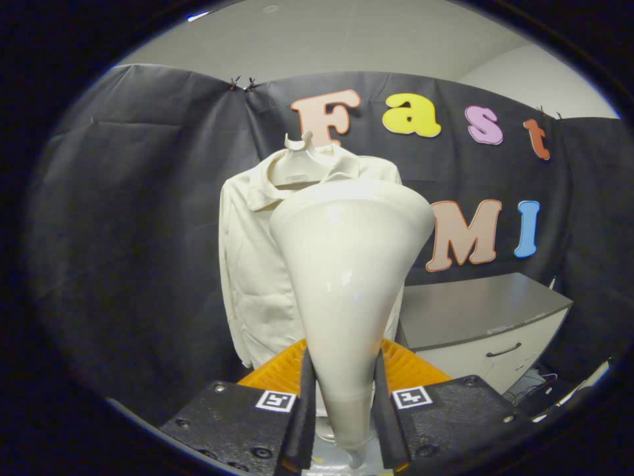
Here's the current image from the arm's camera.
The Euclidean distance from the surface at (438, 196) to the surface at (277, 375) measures 76.7cm.
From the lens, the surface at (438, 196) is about 65.5cm away.
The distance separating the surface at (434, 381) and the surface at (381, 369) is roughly 2.9cm.
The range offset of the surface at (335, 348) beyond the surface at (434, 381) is 3.1cm.
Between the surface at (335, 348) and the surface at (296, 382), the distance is 3.0cm.
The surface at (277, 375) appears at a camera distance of 8.5cm.
